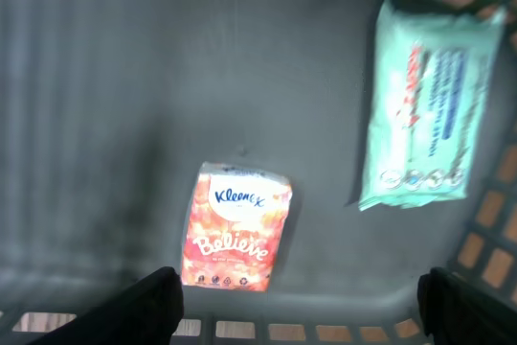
**How far are the fingers' ends from the pale green wipes pack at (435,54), in mm? Answer in a sentence.**
The distance from the fingertips to the pale green wipes pack is 148 millimetres.

